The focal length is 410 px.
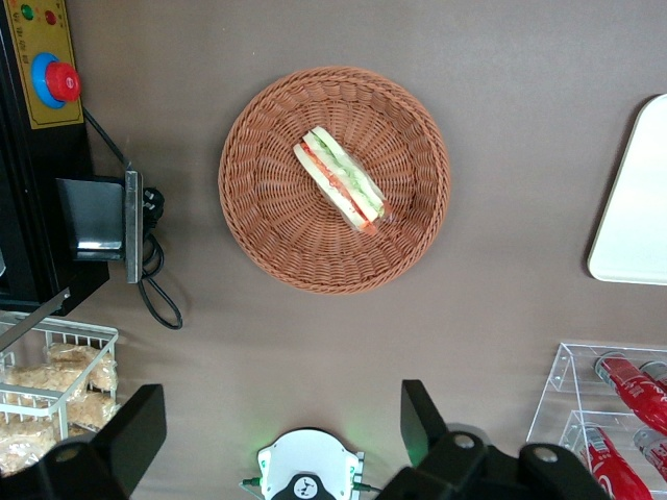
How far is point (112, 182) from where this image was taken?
507mm

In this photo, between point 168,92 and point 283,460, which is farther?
point 283,460

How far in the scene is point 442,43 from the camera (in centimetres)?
49.7

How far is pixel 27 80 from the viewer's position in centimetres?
42.1

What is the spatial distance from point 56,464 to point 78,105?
1.787 feet

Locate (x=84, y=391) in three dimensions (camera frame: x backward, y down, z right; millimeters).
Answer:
(-662, 224, -415)

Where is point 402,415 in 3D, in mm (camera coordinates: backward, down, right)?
(-149, 59, 25)

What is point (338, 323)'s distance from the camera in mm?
658

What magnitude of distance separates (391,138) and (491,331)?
1.177 feet

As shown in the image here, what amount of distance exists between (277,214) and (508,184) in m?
0.326

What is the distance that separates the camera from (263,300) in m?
0.642

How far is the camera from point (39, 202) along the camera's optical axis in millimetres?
456

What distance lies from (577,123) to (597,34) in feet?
0.338

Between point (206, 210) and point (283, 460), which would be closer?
point (206, 210)

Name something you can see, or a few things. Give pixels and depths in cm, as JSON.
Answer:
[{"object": "basket", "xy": [334, 180], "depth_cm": 47.0}]

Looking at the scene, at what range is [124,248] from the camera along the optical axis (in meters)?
0.548

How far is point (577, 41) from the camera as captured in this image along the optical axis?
49.5 centimetres

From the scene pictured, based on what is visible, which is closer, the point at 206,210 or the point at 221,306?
the point at 206,210
